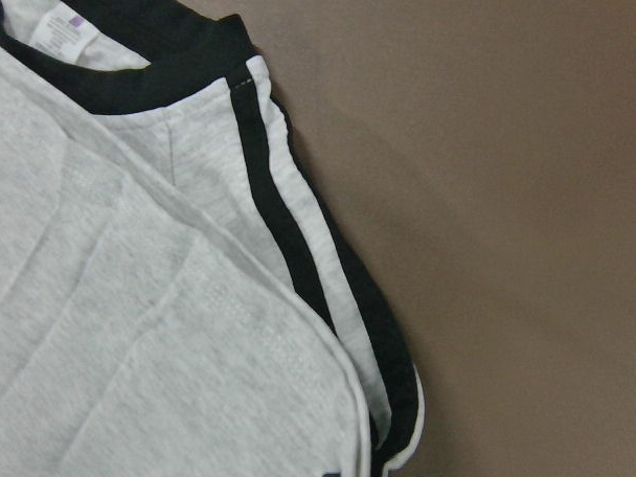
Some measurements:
Input: What distance separates point (538,237) from the camera?
Output: 18.8cm
Input: Find the depth of point (351,108).
Output: 20.1cm
Input: In this picture, how far from the camera is point (273,350)?
Output: 18.4cm
